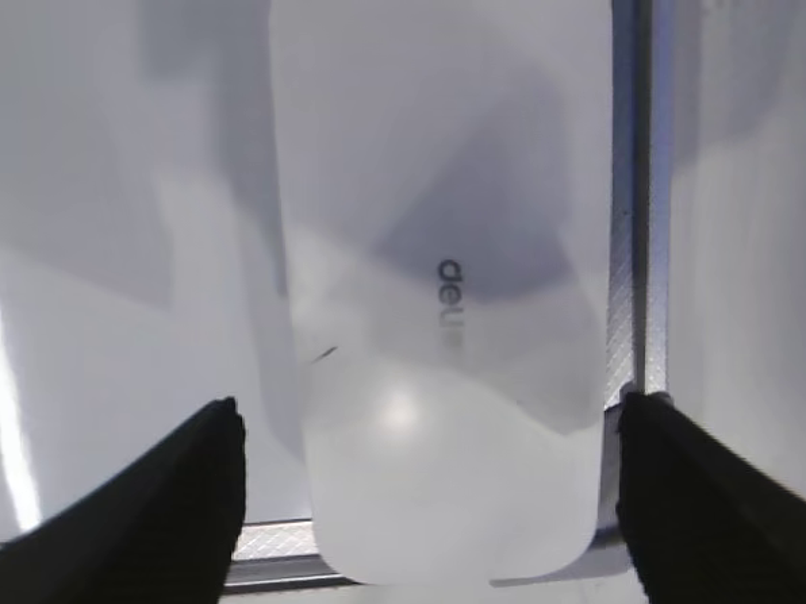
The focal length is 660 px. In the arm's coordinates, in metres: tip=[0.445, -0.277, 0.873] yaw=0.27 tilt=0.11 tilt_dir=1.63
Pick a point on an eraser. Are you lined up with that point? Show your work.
Eraser: at (441, 269)
Where the gripper would land: (427, 408)
Gap right in the image ≈ 0.004 m
Gap up in the image ≈ 0.029 m
Image right, in the arm's axes = (cos(yaw), sin(yaw)) = (cos(0.27), sin(0.27)) = (0.964, 0.267)
Image up, in the arm's axes = (-sin(yaw), cos(yaw)) = (-0.267, 0.964)
Move = gap right · image right + gap up · image up = 0.004 · (0.964, 0.267) + 0.029 · (-0.267, 0.964) = (-0.004, 0.029) m
Goal = tip + move = (0.445, -0.277) + (-0.004, 0.029) = (0.441, -0.248) m
Distance to move = √((-0.004)² + 0.029²) = 0.029 m
Lined up (within 0.02 m)? 0.029 ≥ 0.02, so no
